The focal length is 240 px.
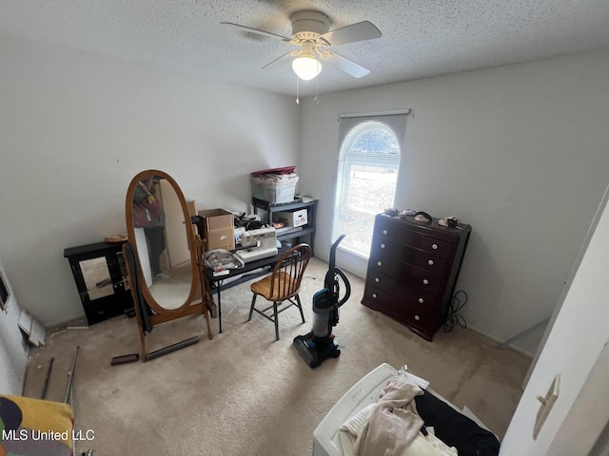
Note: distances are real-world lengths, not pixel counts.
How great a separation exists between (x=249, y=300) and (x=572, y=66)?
316cm

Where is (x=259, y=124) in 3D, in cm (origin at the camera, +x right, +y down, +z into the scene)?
(-55, -126, 294)

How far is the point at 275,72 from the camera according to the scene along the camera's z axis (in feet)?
7.16

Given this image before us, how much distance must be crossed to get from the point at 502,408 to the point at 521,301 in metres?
0.85

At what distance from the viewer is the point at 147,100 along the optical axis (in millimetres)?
2160

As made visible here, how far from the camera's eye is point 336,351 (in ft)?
6.34

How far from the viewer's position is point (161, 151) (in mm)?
2320

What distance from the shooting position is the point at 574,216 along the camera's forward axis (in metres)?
1.68

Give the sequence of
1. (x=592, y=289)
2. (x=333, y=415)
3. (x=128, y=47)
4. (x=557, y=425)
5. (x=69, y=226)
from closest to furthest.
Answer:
(x=557, y=425) < (x=592, y=289) < (x=333, y=415) < (x=128, y=47) < (x=69, y=226)

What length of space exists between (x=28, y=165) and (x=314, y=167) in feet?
8.89

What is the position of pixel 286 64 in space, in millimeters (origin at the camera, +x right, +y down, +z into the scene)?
(-143, -1334, 1953)

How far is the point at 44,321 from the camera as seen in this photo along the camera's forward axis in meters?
2.10

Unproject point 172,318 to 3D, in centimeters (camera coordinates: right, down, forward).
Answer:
(-112, 77, 204)

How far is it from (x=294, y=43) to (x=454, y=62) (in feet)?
4.12

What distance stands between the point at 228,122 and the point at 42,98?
4.72 feet

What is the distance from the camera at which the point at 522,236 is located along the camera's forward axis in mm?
1896

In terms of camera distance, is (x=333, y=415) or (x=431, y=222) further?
(x=431, y=222)

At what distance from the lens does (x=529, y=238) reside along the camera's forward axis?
1870 mm

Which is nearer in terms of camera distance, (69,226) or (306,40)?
(306,40)

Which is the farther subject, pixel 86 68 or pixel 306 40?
pixel 86 68

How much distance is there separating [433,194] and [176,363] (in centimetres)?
265

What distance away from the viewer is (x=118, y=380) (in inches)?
66.2

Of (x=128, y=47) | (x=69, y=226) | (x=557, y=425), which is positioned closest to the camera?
(x=557, y=425)
